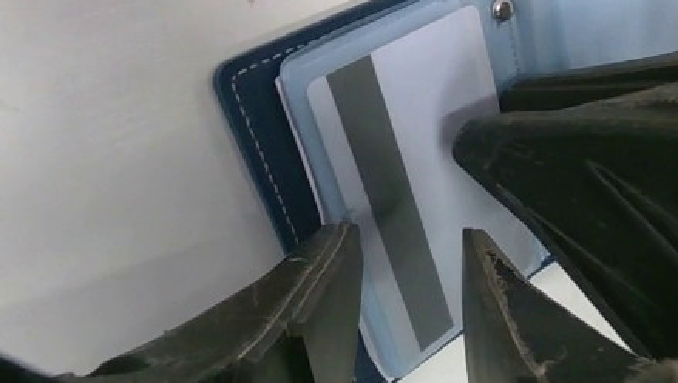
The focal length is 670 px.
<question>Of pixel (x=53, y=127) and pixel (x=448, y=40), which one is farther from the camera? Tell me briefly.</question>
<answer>pixel (x=448, y=40)</answer>
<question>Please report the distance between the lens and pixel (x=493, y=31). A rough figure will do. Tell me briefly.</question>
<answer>7 in.</answer>
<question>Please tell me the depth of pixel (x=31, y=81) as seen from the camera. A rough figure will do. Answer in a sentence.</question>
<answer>The depth is 5 in.</answer>
